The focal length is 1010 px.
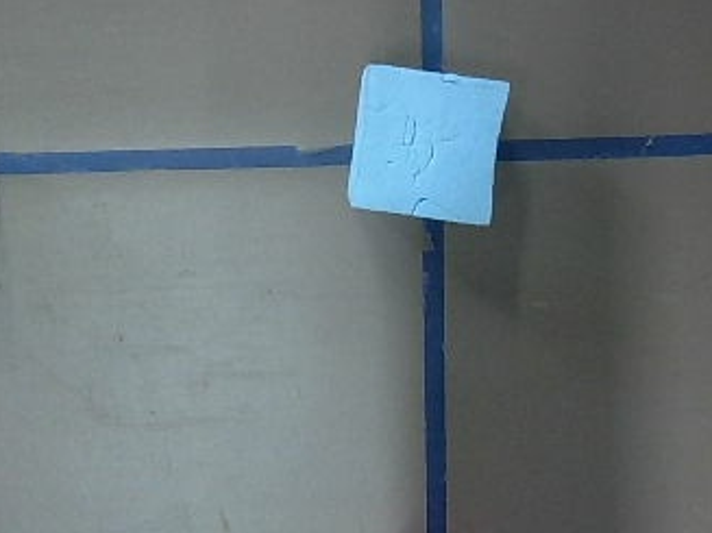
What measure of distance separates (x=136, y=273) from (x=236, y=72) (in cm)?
10.6

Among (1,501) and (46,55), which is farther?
(1,501)

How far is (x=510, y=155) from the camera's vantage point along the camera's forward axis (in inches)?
18.63

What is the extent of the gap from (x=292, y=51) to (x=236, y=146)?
5.2 centimetres

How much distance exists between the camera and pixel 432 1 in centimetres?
46.2

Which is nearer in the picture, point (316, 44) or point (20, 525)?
point (316, 44)

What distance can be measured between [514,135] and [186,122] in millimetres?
154

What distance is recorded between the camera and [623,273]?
18.98 inches

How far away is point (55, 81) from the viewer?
0.467 m

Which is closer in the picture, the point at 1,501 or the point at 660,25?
the point at 660,25

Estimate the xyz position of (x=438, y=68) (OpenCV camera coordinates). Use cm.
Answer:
(3.8, -9.2, 46.7)

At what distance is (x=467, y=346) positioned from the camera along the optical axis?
48.8 cm

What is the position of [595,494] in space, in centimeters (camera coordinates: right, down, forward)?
(11.8, 11.2, 49.9)

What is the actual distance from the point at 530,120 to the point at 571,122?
0.019 metres

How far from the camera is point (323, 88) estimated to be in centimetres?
46.8

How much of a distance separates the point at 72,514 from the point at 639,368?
0.940ft

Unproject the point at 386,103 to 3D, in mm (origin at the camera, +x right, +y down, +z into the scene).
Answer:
(12, -67, 411)

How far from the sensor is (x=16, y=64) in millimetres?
466

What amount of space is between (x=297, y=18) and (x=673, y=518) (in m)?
0.304

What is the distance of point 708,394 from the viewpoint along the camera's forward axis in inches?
19.35

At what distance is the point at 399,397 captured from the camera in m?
0.491
